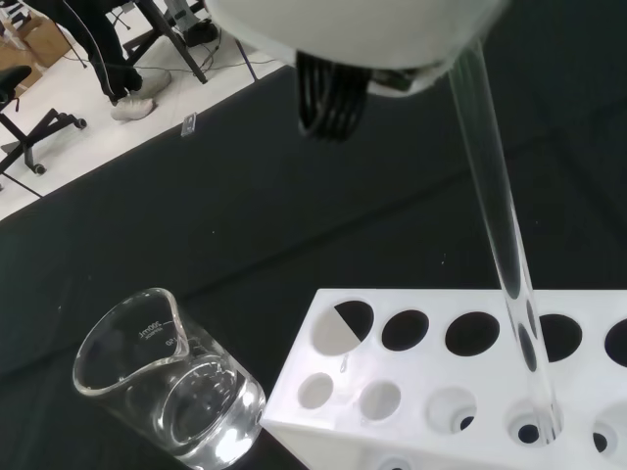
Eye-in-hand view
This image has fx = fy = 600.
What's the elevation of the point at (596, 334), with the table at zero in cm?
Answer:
8.8 cm.
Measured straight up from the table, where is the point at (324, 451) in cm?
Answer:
5.2 cm.
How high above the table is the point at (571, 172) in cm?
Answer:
0.0 cm.
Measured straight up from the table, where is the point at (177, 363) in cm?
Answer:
8.2 cm.
